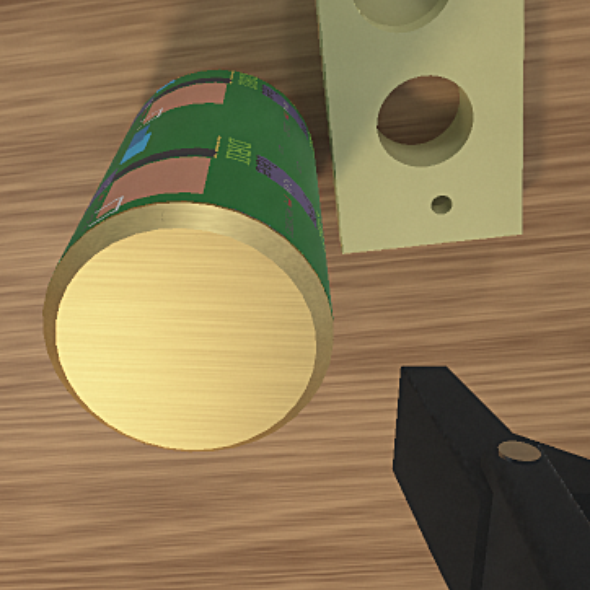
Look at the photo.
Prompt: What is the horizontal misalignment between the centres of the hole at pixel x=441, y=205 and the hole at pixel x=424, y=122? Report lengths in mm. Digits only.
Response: 29

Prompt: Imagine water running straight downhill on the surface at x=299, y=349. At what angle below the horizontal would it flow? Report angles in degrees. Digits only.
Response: 0

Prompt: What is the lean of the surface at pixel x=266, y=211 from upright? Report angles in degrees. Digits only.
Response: 0

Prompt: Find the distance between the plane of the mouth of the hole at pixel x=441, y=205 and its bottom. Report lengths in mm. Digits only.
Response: 8

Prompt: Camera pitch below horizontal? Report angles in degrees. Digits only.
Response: 61

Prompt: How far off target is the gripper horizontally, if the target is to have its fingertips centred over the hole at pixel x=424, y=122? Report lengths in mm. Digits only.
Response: 67

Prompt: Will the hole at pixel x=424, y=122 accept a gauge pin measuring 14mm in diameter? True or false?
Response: true

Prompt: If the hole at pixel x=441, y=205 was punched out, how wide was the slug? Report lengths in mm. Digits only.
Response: 7

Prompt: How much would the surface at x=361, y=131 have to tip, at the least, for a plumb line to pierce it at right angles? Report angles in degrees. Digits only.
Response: 0

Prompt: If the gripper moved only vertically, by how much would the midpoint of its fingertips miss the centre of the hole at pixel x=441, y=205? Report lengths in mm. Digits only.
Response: 80

